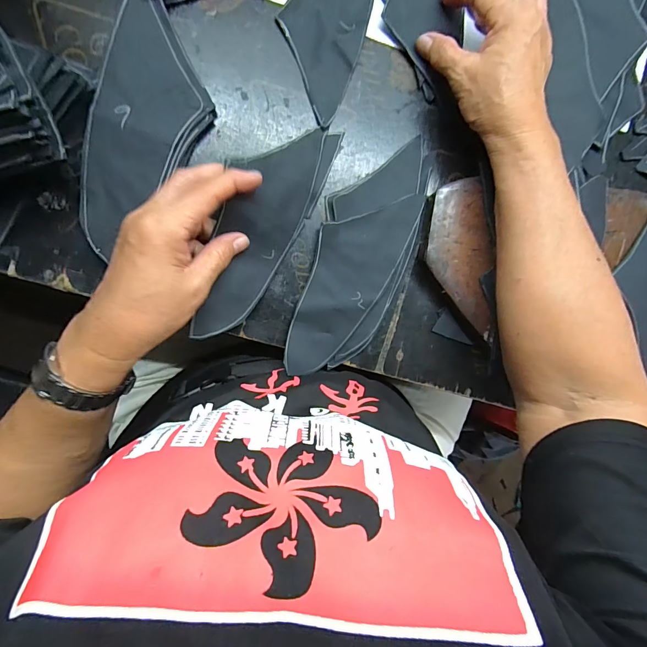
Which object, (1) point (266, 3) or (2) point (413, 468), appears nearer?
(2) point (413, 468)

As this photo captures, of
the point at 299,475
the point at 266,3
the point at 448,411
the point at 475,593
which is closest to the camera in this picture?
the point at 475,593

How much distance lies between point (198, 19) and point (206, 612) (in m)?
0.39

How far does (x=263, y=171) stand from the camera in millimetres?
285

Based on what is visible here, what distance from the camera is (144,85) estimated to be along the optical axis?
27.8 cm

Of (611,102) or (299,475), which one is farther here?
(611,102)

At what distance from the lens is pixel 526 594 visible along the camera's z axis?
0.522 feet

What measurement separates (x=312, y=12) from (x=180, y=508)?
0.37 metres

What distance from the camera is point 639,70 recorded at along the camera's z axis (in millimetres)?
346

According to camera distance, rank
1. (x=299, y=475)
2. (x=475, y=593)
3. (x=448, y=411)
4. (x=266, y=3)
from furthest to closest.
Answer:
1. (x=448, y=411)
2. (x=266, y=3)
3. (x=299, y=475)
4. (x=475, y=593)

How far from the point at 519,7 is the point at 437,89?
2.95 inches

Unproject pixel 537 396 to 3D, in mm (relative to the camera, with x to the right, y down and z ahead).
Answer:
(164, 56, 281)

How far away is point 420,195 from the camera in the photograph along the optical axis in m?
0.32

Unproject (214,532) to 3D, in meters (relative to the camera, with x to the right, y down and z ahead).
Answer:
(-0.049, 0.095, 0.166)

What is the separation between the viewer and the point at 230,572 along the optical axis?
0.15m

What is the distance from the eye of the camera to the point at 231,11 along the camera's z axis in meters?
0.29

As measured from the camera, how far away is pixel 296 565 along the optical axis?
16.0cm

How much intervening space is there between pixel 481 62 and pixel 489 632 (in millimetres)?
341

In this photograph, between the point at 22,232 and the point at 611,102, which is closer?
the point at 22,232

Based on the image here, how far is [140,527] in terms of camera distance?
164 millimetres

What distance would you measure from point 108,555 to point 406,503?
5.38 inches

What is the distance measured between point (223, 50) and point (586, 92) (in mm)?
312

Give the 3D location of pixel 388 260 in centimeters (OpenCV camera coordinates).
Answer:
(5.6, -5.5, 32.1)
